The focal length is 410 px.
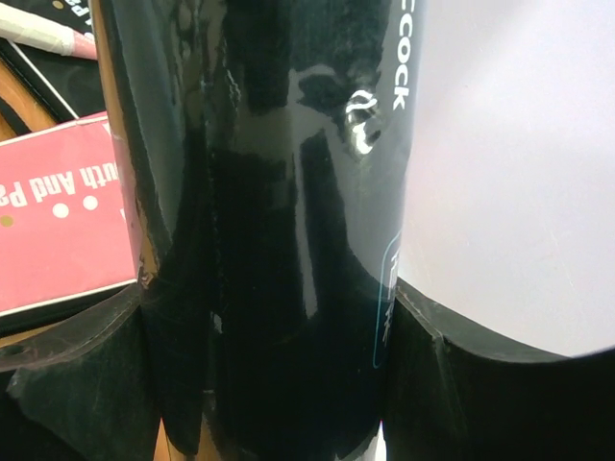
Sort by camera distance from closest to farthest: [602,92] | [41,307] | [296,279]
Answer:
[296,279], [41,307], [602,92]

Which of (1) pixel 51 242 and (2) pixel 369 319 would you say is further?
(1) pixel 51 242

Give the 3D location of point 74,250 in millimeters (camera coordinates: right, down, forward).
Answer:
(-181, 15, 305)

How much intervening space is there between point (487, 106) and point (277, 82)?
640 mm

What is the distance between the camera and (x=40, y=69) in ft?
1.094

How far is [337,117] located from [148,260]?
0.156 feet

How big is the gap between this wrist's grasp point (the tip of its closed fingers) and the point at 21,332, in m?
0.223

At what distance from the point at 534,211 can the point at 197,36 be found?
2.039 ft

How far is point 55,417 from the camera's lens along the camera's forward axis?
6.7cm

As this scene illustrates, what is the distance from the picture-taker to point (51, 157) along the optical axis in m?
0.305

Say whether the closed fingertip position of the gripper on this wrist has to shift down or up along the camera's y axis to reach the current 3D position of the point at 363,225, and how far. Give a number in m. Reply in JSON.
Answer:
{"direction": "up", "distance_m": 0.018}

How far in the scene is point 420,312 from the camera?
0.102 metres

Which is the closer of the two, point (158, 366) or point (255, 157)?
point (255, 157)

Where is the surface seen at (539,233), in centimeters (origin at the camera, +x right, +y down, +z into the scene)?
(31.4, 0.4, 58.6)

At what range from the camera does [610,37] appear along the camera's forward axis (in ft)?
1.769

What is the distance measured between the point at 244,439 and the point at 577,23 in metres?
0.668

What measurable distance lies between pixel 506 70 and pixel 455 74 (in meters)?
0.073

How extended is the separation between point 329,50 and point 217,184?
0.093ft

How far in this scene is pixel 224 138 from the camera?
2.64 inches

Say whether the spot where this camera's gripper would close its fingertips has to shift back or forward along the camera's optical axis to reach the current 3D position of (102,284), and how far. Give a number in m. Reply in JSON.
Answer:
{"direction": "forward", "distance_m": 0.164}

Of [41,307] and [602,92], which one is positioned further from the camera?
[602,92]

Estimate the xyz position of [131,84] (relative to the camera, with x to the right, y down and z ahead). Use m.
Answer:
(-0.030, -0.025, 0.067)

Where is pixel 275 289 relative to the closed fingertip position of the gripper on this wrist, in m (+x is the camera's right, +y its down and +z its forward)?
(0.013, -0.006, -0.070)

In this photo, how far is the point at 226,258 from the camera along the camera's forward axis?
0.248ft

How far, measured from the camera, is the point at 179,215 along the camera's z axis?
2.93 inches

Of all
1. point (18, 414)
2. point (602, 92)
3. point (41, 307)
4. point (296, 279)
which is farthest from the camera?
point (602, 92)

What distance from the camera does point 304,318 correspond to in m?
0.081
